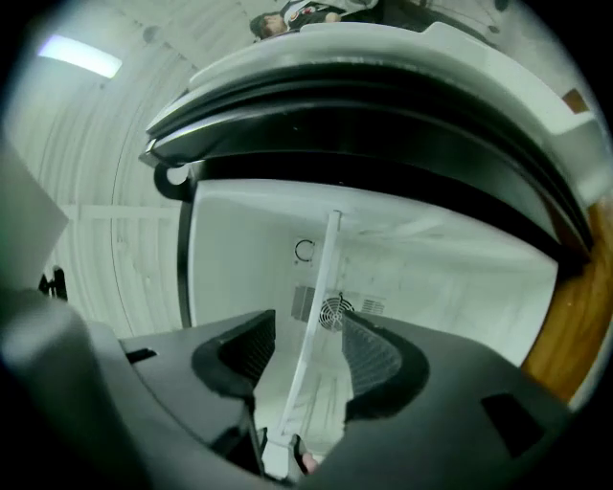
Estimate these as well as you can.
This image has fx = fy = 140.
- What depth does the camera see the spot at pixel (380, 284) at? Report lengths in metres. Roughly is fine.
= 0.28
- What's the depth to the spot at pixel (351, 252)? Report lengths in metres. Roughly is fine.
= 0.29
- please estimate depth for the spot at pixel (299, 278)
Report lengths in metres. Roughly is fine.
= 0.32
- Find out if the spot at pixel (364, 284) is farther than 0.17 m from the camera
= yes
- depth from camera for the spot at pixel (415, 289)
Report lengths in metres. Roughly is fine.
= 0.27
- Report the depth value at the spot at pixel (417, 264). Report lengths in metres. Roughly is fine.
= 0.26
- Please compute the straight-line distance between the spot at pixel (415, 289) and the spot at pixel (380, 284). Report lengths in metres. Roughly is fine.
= 0.08
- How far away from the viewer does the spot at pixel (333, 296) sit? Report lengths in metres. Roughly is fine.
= 0.30
